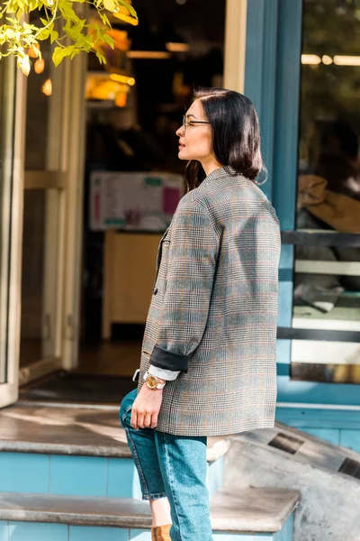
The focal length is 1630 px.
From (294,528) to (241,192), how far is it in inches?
103

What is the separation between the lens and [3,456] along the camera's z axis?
675cm

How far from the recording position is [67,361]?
1001cm

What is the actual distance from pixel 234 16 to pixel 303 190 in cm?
89

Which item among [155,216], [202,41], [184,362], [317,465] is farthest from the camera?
[202,41]

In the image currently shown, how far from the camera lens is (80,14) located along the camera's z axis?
10141 mm

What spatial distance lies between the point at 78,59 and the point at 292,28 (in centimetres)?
264

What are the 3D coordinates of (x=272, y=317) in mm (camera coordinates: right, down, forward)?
(275, 141, 4843)

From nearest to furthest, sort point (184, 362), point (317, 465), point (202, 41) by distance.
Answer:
point (184, 362), point (317, 465), point (202, 41)

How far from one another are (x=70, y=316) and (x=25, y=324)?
2.99 ft

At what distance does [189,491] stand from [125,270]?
8002mm

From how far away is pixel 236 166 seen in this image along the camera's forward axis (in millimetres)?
4836

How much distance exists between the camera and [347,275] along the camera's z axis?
309 inches

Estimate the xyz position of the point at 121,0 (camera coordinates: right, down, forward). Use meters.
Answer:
(-0.20, -0.92, 5.56)

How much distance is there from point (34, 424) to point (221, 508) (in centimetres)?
125

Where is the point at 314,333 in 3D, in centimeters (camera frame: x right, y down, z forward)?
(64, 30, 777)

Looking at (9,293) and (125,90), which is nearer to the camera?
(9,293)

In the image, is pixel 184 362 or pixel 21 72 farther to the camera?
pixel 21 72

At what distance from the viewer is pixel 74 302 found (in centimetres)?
1019

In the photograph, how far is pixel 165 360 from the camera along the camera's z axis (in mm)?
4553

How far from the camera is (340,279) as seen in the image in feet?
25.8

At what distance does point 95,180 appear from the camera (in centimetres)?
1261

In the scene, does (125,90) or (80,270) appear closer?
(80,270)
